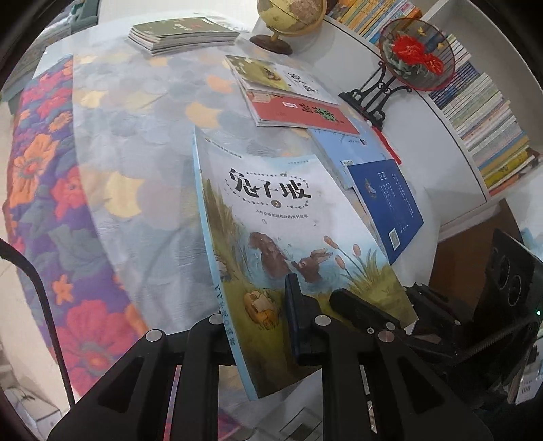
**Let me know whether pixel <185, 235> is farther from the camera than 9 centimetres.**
yes

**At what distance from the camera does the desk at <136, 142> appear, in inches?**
7.3 inches

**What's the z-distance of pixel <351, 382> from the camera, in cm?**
4.6 centimetres

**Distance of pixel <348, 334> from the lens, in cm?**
6.8 centimetres

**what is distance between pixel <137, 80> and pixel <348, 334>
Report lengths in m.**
0.386 metres

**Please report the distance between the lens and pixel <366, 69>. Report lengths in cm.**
41.9 centimetres

